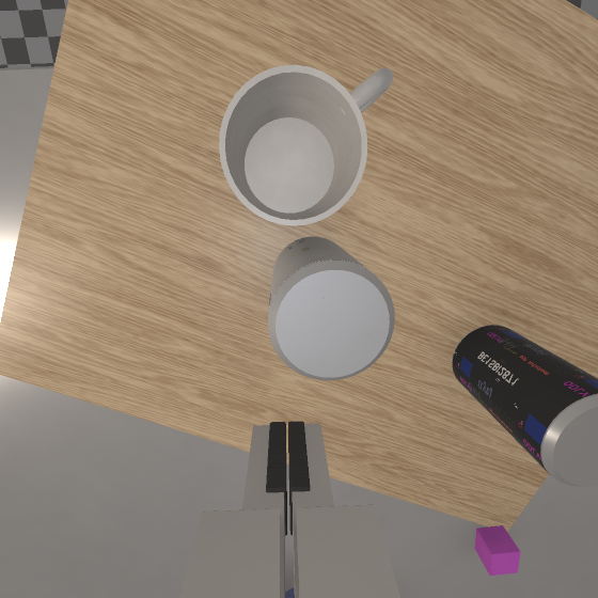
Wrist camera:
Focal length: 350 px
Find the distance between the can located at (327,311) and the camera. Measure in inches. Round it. Close to 7 inches.
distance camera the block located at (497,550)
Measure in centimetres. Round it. The camera is 36 centimetres from the block located at (497,550).
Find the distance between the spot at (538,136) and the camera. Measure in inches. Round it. About 11 inches.
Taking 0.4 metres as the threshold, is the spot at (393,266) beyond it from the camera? nope
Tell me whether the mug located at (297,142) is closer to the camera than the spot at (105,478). yep
